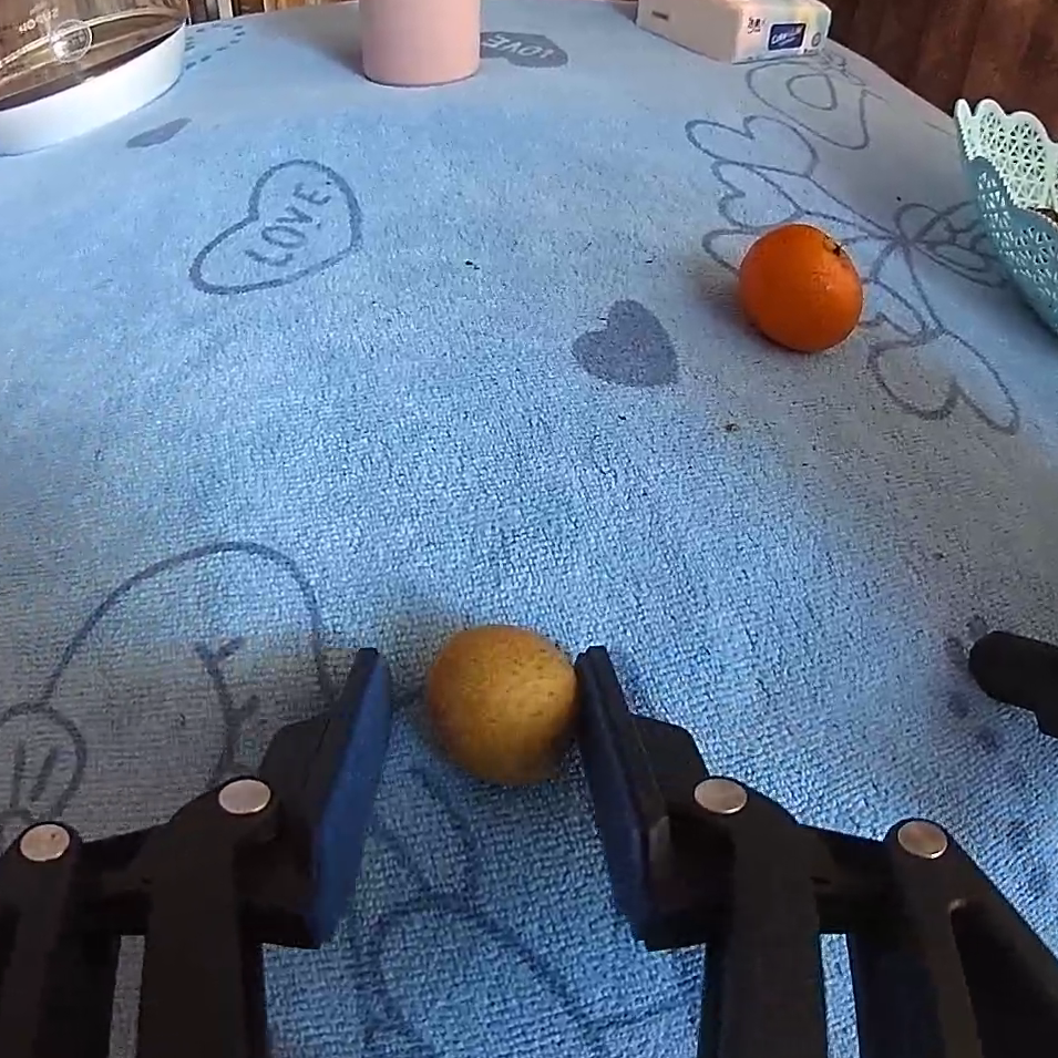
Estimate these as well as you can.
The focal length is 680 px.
If you average the pixel positions of the orange @ (x=799, y=279) and the small brown-yellow round fruit @ (x=497, y=684), is the result to the left or right of the small brown-yellow round fruit @ (x=497, y=684)?
1. right
2. left
Answer: 1
To spot the tissue box @ (x=719, y=19) near the end of an edge-to-edge sweep of the photo, should the sweep begin at the left or right edge?
1. right
2. left
Answer: 2
With y pointing up, when moving the mouse from the small brown-yellow round fruit @ (x=497, y=684) to the orange @ (x=799, y=279), is the vertical offset negative or positive?
1. negative
2. positive
Answer: 2
If the goal is to get the tissue box @ (x=719, y=19) farther from the photo's vertical midline, should I tap its left or right side?
1. right
2. left
Answer: 2
Suppose the lens is sharp at the distance of the small brown-yellow round fruit @ (x=497, y=684). Is the orange @ (x=799, y=279) blurry from being in front of the focus or behind the focus?
1. behind the focus
2. in front of the focus
Answer: 1
In a camera coordinate system whose z axis points into the scene, would the orange @ (x=799, y=279) sit at a higher z than the small brown-yellow round fruit @ (x=497, y=684)?
1. yes
2. no
Answer: 1
